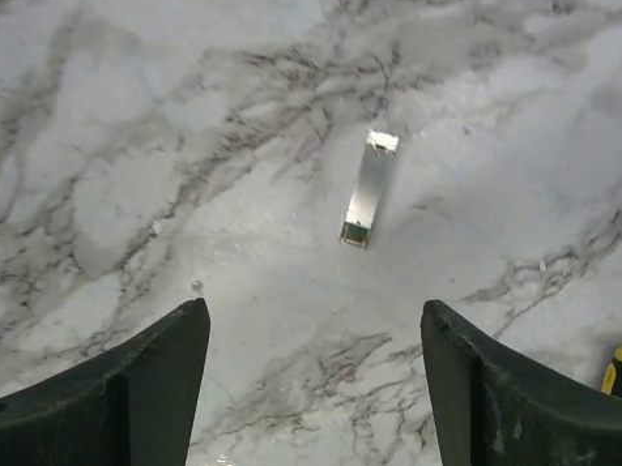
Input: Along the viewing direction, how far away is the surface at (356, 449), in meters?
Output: 0.259 m.
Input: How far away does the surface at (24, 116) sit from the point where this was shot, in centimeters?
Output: 27.8 cm.
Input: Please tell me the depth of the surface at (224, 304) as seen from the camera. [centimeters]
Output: 26.6 cm.
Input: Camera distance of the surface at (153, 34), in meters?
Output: 0.259 m.
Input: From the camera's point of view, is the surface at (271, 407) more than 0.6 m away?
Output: No.
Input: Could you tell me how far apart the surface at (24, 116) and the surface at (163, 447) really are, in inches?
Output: 9.2 in.
